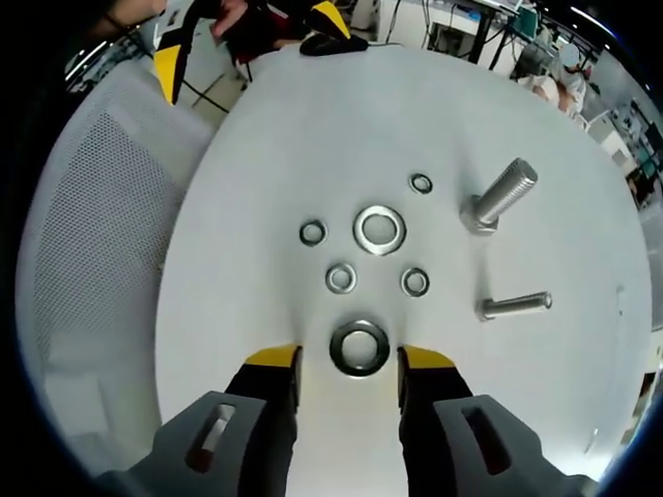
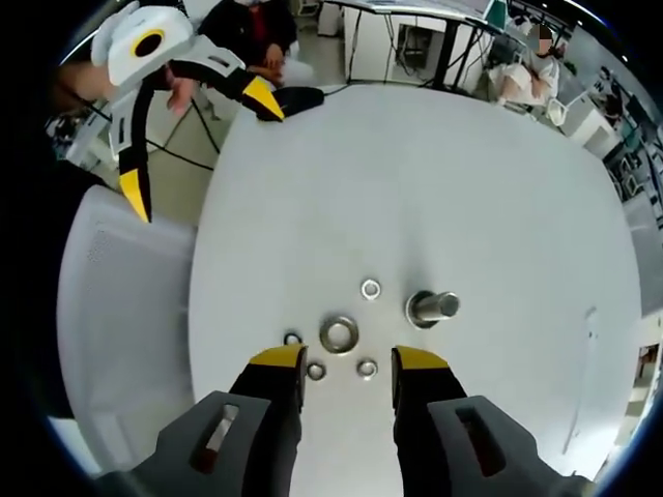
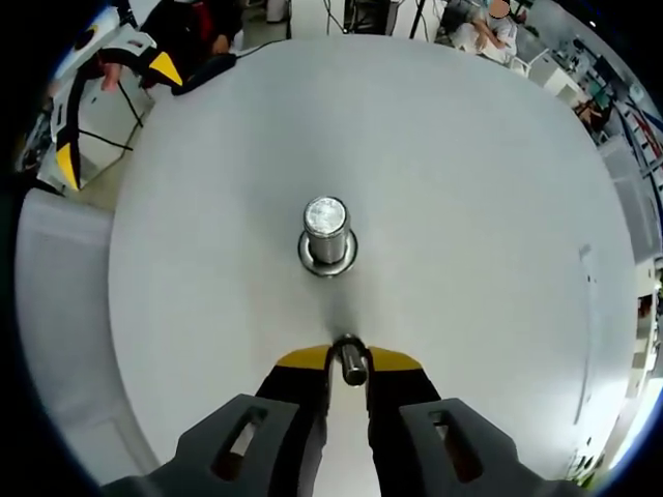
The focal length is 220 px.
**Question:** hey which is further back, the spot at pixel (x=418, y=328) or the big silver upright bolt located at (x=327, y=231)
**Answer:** I think the spot at pixel (x=418, y=328).

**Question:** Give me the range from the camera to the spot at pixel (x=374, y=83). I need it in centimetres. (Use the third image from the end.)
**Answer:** Close to 20.7 centimetres.

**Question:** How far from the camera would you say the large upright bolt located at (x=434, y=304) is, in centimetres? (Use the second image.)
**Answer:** Around 14.1 centimetres.

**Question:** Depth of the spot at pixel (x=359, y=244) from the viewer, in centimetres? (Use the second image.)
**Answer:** The depth is 22.1 centimetres.

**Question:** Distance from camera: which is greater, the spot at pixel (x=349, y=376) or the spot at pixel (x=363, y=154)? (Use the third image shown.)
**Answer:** The spot at pixel (x=363, y=154) is deeper.

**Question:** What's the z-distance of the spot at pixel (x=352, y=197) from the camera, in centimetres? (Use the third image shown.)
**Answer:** Depth: 16.0 centimetres.

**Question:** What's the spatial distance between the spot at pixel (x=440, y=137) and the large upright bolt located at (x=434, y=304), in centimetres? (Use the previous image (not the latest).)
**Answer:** Somewhere around 25.5 centimetres.

